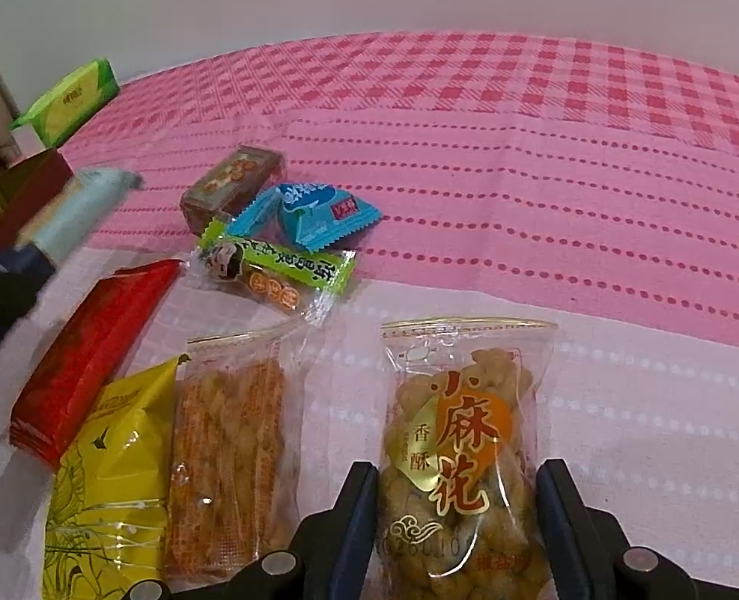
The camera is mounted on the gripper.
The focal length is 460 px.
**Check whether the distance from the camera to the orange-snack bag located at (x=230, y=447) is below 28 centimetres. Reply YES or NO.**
YES.

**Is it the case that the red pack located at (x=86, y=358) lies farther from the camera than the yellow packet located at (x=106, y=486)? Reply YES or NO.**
YES.

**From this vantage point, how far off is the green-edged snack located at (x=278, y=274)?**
Maybe 17.4 centimetres.

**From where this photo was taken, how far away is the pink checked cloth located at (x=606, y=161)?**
19.5 centimetres, roughly.

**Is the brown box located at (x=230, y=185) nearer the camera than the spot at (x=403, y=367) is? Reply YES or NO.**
NO.

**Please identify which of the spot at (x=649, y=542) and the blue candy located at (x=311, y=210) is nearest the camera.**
The spot at (x=649, y=542) is closest.

